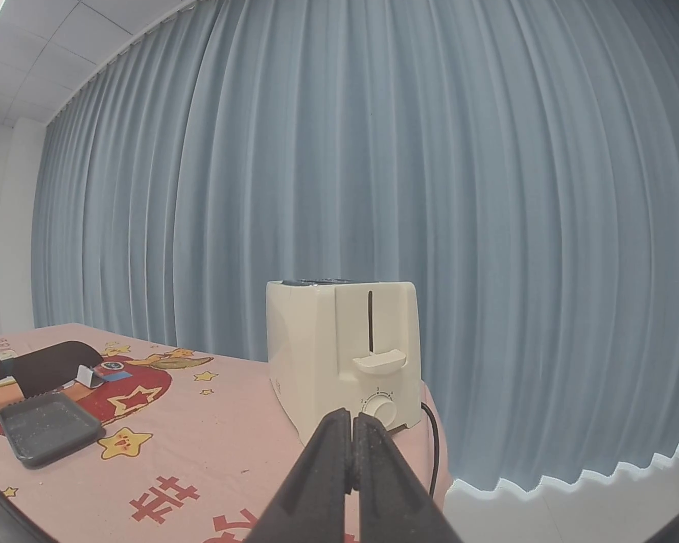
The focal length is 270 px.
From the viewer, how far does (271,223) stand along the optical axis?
1038 mm

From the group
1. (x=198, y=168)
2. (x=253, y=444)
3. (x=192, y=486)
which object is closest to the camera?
(x=192, y=486)

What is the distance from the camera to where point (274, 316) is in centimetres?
32.0

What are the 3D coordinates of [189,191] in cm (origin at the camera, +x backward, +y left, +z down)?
(-114.3, 71.2, -37.8)

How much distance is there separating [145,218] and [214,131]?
0.625 m

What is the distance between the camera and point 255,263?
104.3cm

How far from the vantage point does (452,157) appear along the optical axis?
0.840 metres

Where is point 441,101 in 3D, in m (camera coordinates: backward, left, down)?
(-0.854, -0.373, -0.644)

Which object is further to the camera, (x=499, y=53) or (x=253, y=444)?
(x=499, y=53)

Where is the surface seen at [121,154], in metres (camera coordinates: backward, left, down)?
(-1.344, 1.398, -0.755)

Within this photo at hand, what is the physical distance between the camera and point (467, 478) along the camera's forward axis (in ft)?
2.772

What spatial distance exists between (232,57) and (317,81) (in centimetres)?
54.3

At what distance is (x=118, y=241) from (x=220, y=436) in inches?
67.23

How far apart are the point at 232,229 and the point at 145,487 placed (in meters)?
1.090

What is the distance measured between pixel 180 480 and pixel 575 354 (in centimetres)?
111.3

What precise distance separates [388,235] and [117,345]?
2.852 ft

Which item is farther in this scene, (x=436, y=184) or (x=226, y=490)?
(x=436, y=184)

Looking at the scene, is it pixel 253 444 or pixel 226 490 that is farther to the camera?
pixel 253 444

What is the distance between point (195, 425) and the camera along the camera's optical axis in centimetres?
25.7

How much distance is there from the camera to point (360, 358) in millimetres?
231

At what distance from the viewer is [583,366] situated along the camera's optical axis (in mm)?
691

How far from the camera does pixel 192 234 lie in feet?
3.759

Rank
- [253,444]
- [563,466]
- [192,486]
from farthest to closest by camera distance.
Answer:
[563,466] > [253,444] > [192,486]
